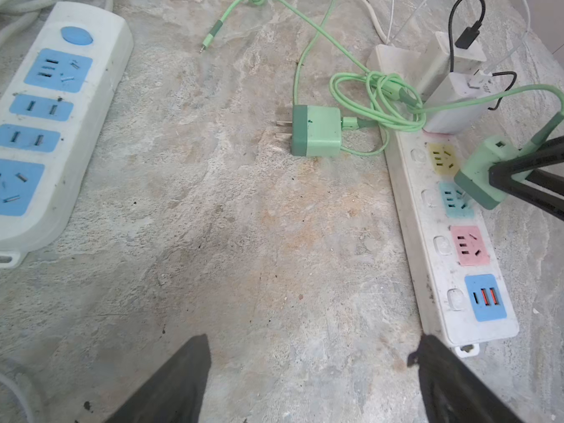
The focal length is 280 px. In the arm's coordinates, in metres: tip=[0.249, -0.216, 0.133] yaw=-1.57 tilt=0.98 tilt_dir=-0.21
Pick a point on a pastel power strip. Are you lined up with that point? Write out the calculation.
Pastel power strip: at (14, 189)
Spot straight below the gripper: (265, 342)
Error right in the picture ≈ -0.161 m
Error up in the picture ≈ 0.078 m
Picture right, in the arm's axes = (cos(yaw), sin(yaw)) = (cos(-1.57), sin(-1.57)) = (0.001, -1.000)
Picture up, in the arm's axes = (-sin(yaw), cos(yaw)) = (1.000, 0.001)
Move = error right * picture right + error up * picture up = -0.161 * (0.001, -1.000) + 0.078 * (1.000, 0.001) = (0.078, 0.161) m
Target = tip + move = (0.249, -0.216) + (0.078, 0.161) = (0.327, -0.055) m
Length of the move = sqrt(0.078^2 + 0.161^2) = 0.179 m
Lined up (within 0.02 m)? 0.179 >= 0.02, so no
